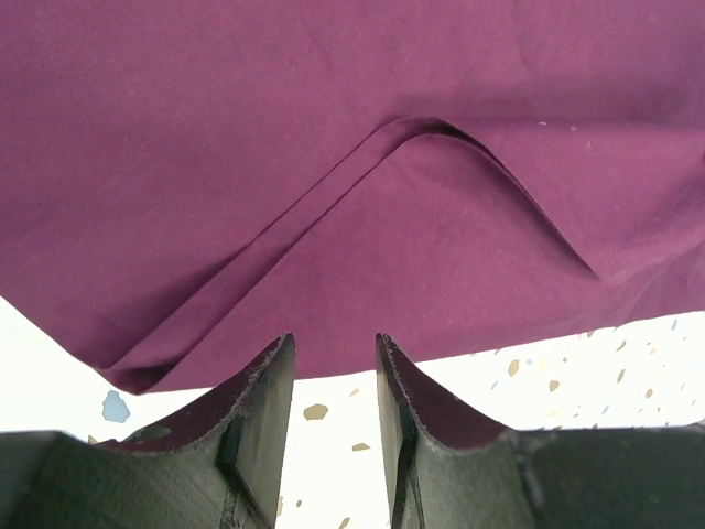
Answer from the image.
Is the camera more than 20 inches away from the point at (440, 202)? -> no
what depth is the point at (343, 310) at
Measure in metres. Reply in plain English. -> Relative to the camera, the point at (343, 310) sits at a depth of 0.270 metres.
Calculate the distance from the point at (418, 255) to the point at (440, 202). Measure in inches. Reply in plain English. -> Going straight from the point at (418, 255) to the point at (440, 202) covers 1.4 inches.
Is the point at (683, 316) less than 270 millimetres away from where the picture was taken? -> no
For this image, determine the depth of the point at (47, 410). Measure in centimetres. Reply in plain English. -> The camera sees the point at (47, 410) at a depth of 21.0 centimetres.
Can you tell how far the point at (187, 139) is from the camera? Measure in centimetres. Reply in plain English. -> The point at (187, 139) sits 20.0 centimetres from the camera.
